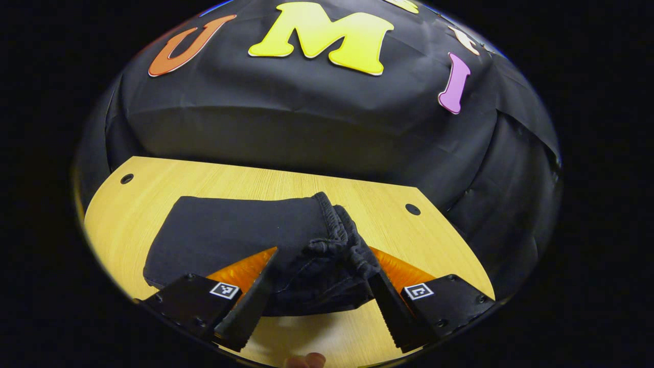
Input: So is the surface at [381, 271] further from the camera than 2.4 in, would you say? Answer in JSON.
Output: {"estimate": true}
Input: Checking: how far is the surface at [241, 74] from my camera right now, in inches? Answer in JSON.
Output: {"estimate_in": 9.6}
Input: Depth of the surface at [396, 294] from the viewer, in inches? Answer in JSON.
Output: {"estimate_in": 2.7}
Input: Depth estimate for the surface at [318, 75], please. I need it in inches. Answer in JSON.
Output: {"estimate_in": 11.0}
